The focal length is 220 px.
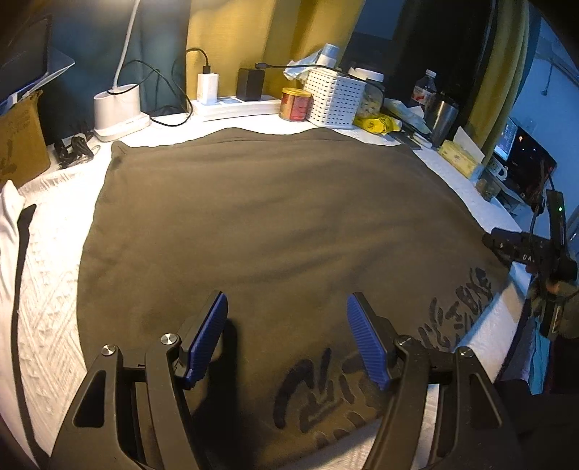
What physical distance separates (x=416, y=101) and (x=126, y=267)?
77.6 cm

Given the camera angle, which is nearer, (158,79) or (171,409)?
(171,409)

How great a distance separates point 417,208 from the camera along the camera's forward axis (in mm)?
257

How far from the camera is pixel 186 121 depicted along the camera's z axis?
0.320 m

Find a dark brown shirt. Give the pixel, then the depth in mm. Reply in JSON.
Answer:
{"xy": [275, 231], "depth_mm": 186}

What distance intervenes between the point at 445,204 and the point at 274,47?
43.7cm

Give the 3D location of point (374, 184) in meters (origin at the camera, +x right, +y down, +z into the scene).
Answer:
(0.109, -0.069, 0.266)

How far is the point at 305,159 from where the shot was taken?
0.262 meters

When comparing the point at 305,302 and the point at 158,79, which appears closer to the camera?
the point at 305,302

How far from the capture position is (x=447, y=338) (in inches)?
5.66

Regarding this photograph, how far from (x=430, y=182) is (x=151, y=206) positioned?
0.403 metres

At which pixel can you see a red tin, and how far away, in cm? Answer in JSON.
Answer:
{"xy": [295, 105], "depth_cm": 36.9}

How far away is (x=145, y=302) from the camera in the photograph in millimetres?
119

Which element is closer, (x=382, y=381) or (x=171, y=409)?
(x=171, y=409)

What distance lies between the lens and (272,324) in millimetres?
132

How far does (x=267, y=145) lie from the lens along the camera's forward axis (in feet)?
0.905

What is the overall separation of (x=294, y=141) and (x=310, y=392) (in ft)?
0.969

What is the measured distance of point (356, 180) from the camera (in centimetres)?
25.8

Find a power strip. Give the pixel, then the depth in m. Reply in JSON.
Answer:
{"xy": [235, 107], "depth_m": 0.347}

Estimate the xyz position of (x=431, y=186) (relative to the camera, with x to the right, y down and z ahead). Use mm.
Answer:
(238, -88, 311)
